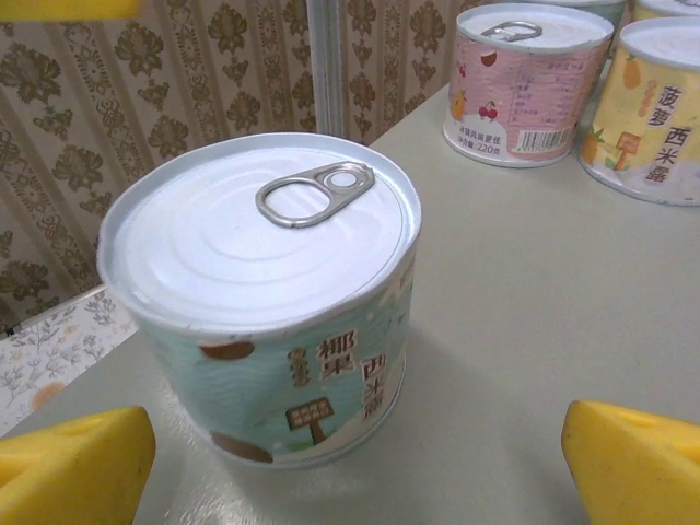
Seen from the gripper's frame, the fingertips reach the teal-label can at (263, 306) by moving 19 millimeters left, 29 millimeters up and 2 millimeters forward.
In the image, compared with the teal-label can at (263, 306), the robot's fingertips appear lower.
